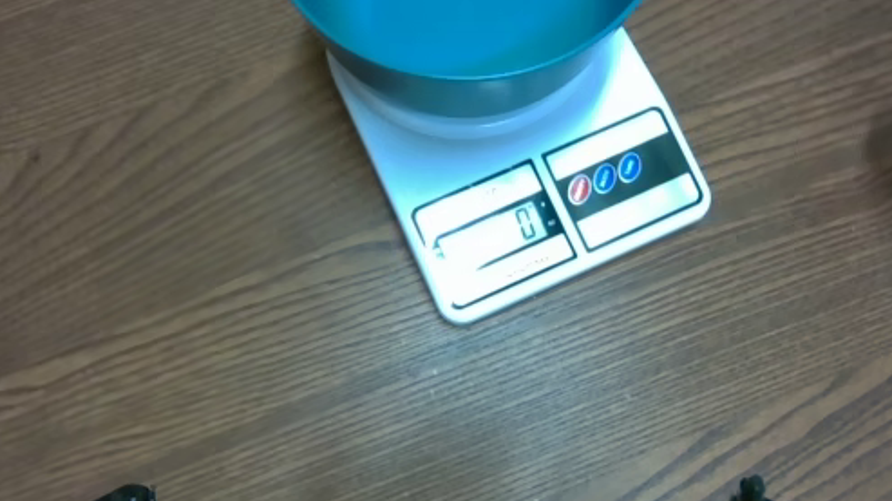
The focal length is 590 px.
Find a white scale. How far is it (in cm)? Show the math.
Position in the image: (538, 190)
Edge pixels: (389, 196), (651, 78)
Size in pixels = sqrt((651 - 389)^2 + (196 - 78)^2) = 287 px
Actual size ≈ 15.0 cm
Distance from the camera = focal length * actual size / size in pixels = 590 * 15.0 / 287 = 30.8 cm
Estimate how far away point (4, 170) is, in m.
0.328
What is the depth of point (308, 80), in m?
0.335
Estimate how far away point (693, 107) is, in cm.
32.7
